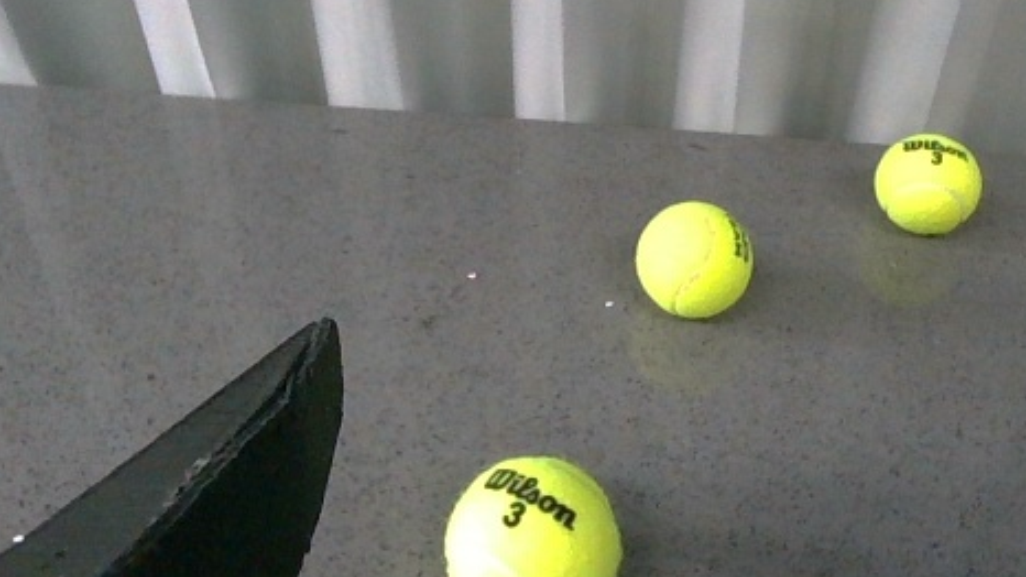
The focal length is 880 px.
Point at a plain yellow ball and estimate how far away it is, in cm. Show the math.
Pixel: (930, 172)
Opposite edges: (881, 208), (976, 160)
Size in pixels = sqrt((976 - 881)**2 + (208 - 160)**2) = 106 px
True size ~ 6.9 cm
Depth = focal length * true size / size in pixels = 880 * 6.9 / 106 = 57.3 cm
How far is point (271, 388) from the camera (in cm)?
8.4
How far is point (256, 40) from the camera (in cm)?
73.0
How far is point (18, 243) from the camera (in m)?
0.55
